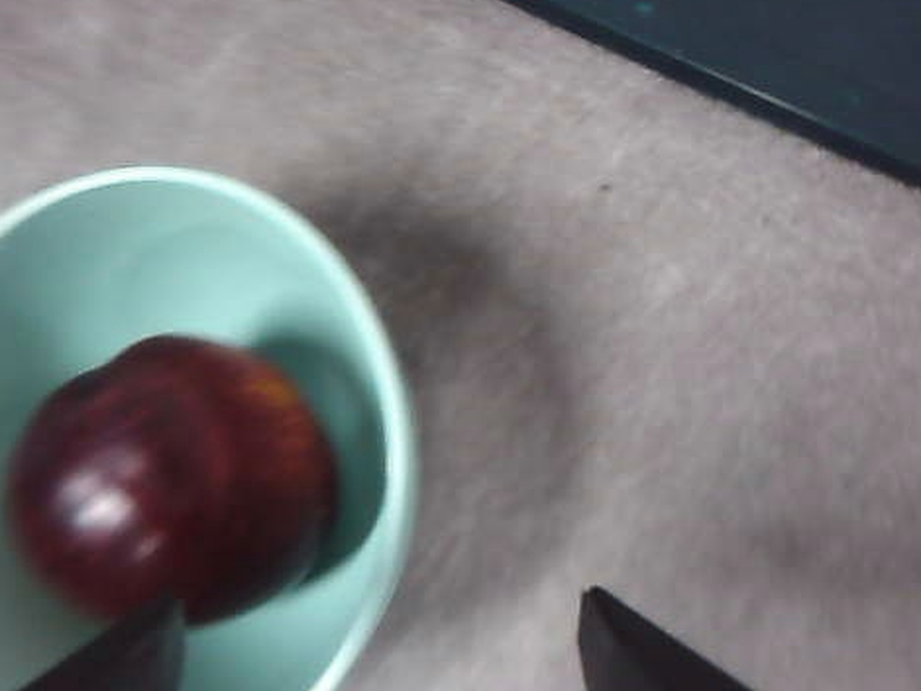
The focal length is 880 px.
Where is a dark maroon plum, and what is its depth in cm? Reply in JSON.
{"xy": [175, 470], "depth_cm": 16.3}
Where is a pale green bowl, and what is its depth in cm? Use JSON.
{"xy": [114, 258], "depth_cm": 19.2}
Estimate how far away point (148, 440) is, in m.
0.163
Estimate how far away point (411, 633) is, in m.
0.201
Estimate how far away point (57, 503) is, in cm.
16.4
